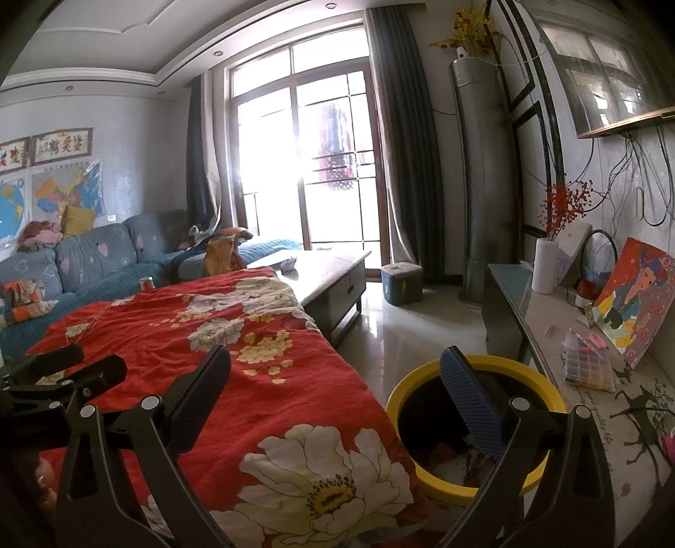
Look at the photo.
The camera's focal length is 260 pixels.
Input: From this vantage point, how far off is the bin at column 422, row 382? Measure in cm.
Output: 36.8 cm.
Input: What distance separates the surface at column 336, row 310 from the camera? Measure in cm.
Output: Roughly 128.6 cm from the viewpoint.
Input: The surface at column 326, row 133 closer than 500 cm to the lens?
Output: Yep
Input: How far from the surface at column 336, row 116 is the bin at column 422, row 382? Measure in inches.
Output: It's about 99.5 in.
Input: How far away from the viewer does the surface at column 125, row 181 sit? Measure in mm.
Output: Around 2196 mm.
